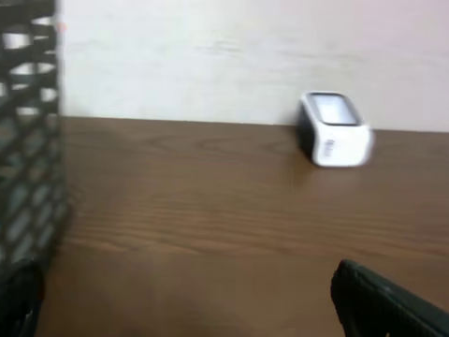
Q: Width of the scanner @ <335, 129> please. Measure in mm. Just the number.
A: 117
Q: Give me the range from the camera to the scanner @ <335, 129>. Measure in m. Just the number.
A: 0.464
